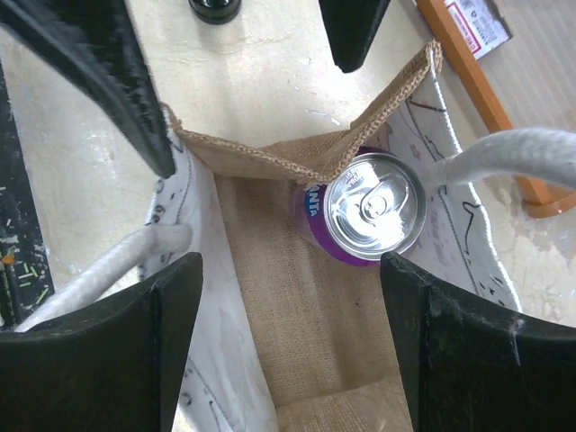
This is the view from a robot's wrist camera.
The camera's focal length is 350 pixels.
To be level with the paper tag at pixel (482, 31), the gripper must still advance 21 centimetres.
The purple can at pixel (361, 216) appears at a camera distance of 18 centimetres.
